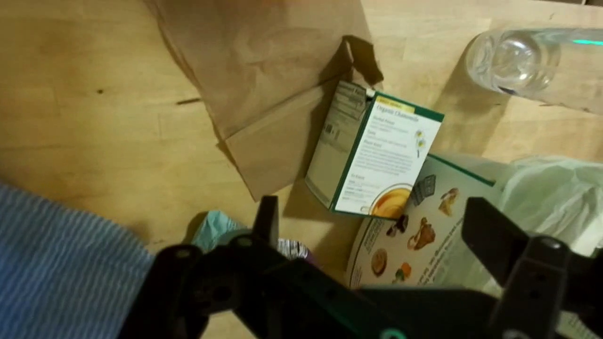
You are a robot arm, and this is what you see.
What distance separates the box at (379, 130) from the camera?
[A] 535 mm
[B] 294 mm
[B]
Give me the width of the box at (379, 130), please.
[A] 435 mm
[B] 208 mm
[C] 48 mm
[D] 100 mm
[D]
